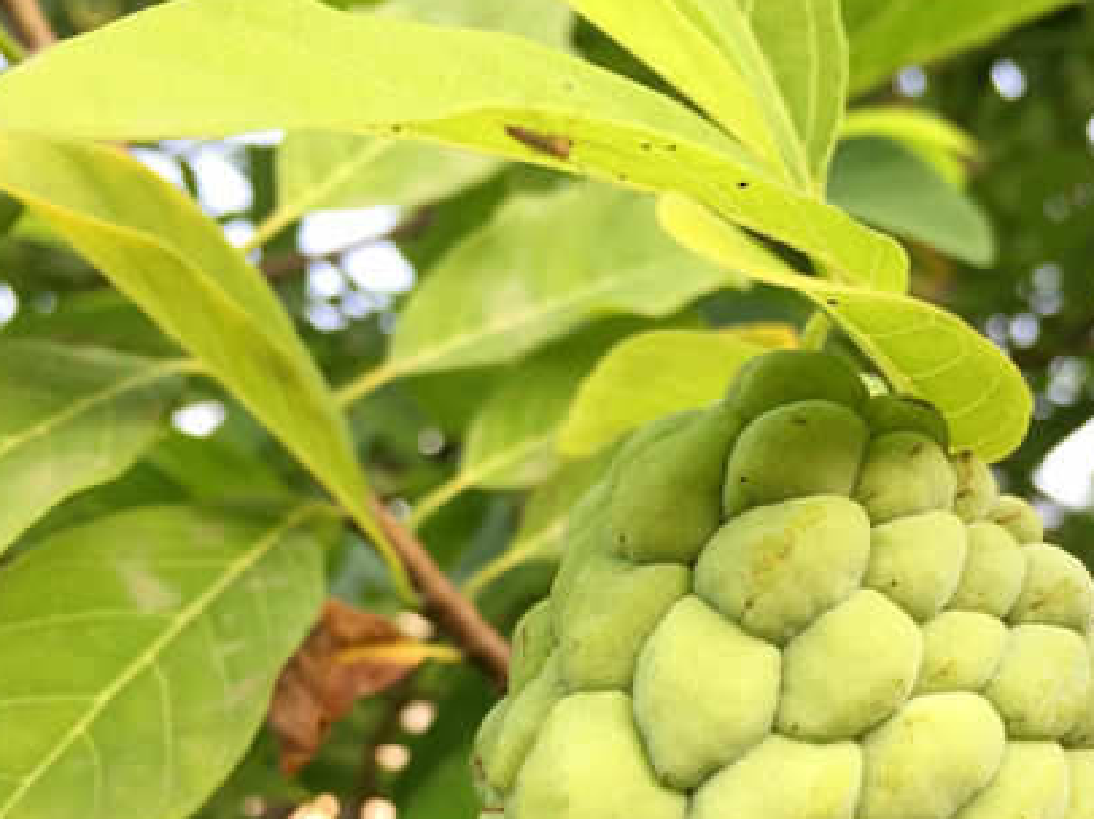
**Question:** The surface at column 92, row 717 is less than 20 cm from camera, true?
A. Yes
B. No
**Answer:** B

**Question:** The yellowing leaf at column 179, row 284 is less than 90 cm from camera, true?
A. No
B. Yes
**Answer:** B

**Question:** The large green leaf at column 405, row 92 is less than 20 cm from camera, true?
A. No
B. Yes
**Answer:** A

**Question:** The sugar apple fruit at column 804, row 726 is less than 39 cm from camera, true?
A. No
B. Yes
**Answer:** B

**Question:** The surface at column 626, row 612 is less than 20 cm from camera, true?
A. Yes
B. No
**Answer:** B

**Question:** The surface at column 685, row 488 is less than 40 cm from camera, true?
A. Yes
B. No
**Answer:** A

